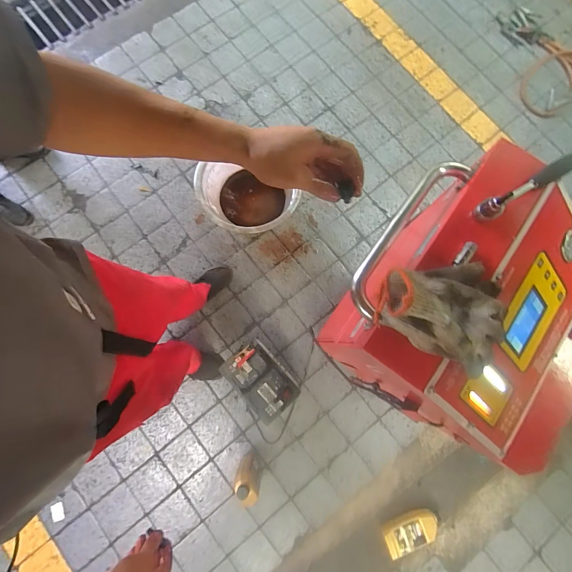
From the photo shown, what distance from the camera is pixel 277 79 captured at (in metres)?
1.539

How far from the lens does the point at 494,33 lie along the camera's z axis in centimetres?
153.9

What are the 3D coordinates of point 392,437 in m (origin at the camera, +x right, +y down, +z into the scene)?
(0.435, 0.615, 1.299)

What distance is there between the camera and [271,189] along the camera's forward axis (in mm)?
1402

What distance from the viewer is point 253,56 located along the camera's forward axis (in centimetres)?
156.5

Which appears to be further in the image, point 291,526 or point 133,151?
point 291,526

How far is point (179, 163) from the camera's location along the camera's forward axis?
1.465 metres

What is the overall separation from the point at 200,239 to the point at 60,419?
116.5 centimetres

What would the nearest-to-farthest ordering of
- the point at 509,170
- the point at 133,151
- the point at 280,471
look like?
the point at 133,151 → the point at 509,170 → the point at 280,471

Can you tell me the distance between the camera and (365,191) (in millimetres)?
1437

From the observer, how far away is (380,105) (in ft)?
4.966

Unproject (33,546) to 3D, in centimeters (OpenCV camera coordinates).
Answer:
(-90.0, 93.0, 120.2)

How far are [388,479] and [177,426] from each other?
88.8 cm

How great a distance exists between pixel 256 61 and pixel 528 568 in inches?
98.34

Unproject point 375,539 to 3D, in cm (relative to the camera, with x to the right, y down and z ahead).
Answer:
(34.9, 97.6, 124.3)

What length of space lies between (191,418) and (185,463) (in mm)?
161

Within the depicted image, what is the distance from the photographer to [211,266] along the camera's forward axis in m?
1.399

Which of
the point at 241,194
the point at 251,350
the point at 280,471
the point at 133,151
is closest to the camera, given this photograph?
the point at 133,151

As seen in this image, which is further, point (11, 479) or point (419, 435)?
point (419, 435)

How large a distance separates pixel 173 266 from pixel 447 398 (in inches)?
48.09

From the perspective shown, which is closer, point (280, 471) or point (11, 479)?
point (11, 479)

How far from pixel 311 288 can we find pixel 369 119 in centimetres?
88.2

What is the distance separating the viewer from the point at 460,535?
4.092ft
